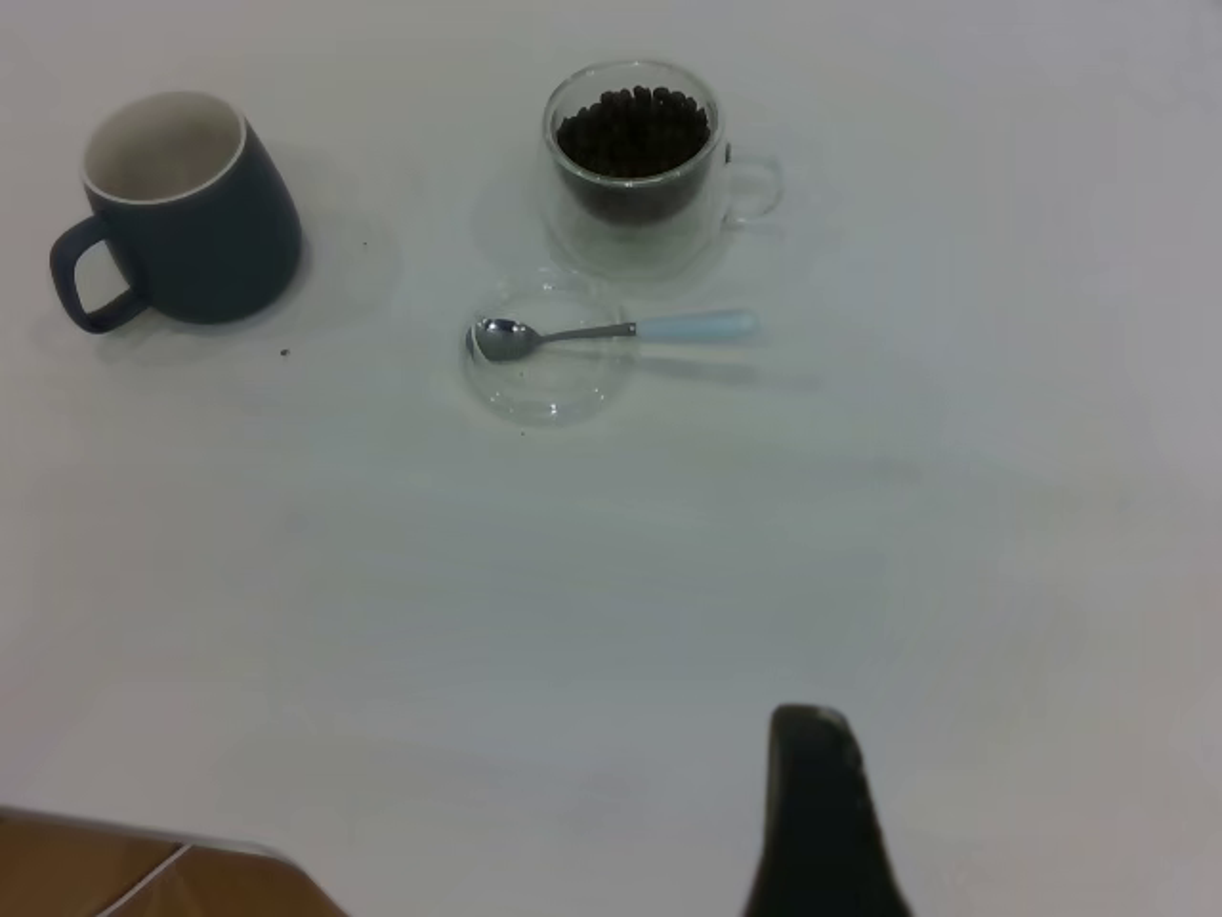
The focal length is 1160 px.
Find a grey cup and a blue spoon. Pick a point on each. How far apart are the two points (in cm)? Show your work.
Grey cup: at (189, 241), depth ≈ 54.8 cm
Blue spoon: at (613, 333), depth ≈ 58.6 cm
Gap across the image ≈ 20.2 cm
Depth gap = 58.6 - 54.8 = 3.8 cm
Total distance = √(gap across the image² + depth gap²) = √(20.2² + 3.8²) = 20.6 cm
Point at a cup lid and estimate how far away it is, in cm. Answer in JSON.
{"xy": [543, 390], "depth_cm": 57.1}
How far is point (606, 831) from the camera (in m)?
0.459
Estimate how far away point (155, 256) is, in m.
0.553
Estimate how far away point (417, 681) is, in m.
0.496
